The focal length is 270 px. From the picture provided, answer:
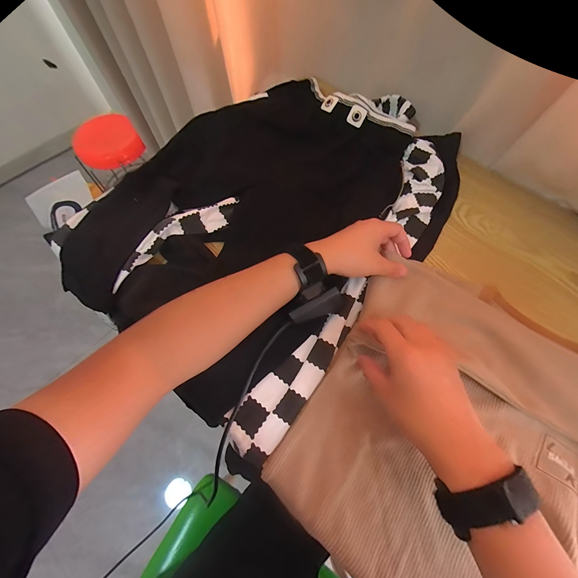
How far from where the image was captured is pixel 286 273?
300 millimetres

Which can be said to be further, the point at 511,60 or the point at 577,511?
the point at 511,60

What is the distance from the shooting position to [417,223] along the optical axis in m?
0.414

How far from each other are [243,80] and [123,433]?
0.661m

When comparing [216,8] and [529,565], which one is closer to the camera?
[529,565]

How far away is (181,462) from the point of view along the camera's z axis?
0.950 m

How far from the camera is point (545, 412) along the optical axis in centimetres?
31.4

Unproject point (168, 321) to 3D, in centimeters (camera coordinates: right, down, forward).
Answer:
(-12.5, 3.4, 28.0)

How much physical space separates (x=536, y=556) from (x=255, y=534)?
394 mm

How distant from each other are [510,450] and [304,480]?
23.5 centimetres

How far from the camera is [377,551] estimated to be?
0.268m

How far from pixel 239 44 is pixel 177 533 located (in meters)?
0.954

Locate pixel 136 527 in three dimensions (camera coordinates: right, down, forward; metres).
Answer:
(-0.496, 0.772, 0.875)

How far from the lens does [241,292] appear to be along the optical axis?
11.78 inches

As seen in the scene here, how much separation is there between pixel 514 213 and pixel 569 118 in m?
0.146

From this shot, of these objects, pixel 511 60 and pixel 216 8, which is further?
pixel 216 8

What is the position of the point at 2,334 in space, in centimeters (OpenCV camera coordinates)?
(-125.8, 19.8, 118.4)

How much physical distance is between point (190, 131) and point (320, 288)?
0.363 m

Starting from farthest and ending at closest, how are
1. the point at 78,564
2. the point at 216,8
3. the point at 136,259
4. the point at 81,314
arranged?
the point at 81,314
the point at 78,564
the point at 216,8
the point at 136,259

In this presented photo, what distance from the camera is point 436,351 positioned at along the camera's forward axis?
10.12 inches

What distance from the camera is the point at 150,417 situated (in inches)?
39.42

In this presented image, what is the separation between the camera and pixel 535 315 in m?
0.370

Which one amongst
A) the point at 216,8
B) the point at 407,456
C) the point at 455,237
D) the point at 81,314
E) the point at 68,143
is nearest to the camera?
the point at 407,456
